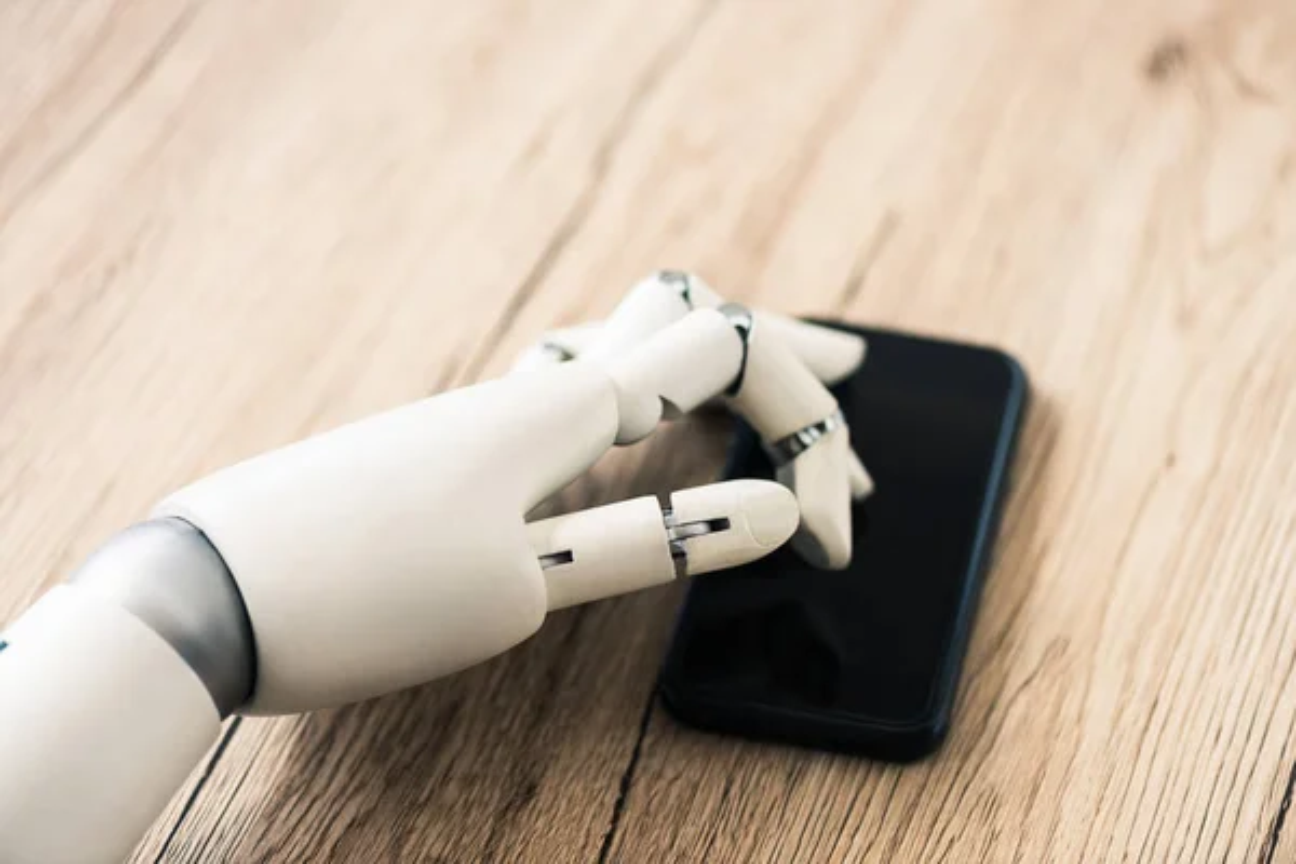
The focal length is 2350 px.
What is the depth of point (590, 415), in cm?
62.1
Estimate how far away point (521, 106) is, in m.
0.844
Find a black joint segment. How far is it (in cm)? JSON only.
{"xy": [744, 333], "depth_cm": 65.2}
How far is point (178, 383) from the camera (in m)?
0.760
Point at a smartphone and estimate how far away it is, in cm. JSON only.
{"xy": [893, 577], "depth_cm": 68.1}
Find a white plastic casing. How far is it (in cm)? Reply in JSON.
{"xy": [400, 536], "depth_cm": 58.6}
